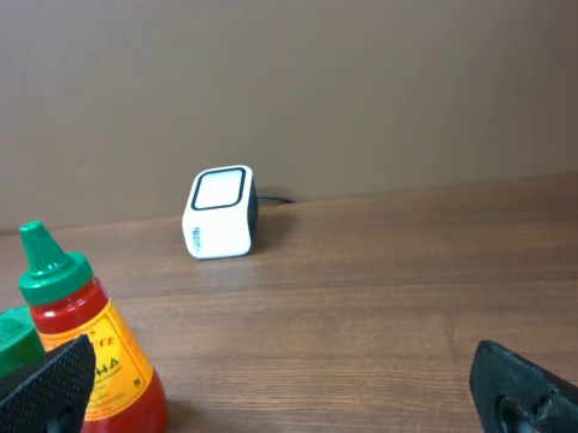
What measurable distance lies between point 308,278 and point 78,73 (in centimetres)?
46.8

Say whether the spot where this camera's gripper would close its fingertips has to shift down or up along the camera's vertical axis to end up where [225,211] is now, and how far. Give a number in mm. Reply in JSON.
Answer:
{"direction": "up", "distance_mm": 42}

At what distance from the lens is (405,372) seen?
0.31 metres

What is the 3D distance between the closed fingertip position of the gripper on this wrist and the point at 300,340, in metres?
0.28

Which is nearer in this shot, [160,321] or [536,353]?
[536,353]

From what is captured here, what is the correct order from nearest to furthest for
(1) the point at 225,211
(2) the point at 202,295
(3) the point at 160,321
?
(3) the point at 160,321 < (2) the point at 202,295 < (1) the point at 225,211

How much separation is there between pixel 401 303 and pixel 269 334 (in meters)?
0.13

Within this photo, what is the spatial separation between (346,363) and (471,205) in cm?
31.9

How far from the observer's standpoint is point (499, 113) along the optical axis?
1.773 ft

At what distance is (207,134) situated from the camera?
1.988ft

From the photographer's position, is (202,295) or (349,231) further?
(349,231)

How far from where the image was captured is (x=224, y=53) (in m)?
0.55

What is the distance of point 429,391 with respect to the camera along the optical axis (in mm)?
292

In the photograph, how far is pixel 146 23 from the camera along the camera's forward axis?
540mm

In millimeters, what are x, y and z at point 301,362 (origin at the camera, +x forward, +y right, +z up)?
(338, 11, -127)

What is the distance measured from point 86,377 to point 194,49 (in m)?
0.54

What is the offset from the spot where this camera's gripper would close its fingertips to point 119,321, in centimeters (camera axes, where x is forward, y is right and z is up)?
(15.5, -10.7, -3.3)

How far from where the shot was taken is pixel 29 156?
664mm

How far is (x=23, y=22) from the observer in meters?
0.56

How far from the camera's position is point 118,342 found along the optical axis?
24.6 centimetres

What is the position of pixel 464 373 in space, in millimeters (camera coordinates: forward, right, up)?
(300, 134, -121)

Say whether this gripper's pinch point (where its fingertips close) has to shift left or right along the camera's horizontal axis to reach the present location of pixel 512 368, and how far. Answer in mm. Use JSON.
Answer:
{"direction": "right", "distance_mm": 47}

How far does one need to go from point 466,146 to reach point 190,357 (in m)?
0.47

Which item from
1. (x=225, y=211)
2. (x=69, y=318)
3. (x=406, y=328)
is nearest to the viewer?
(x=69, y=318)

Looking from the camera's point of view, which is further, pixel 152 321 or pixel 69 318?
pixel 152 321

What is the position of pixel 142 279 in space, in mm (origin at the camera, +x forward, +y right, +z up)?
(507, -191, -83)

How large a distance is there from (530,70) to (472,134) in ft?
0.34
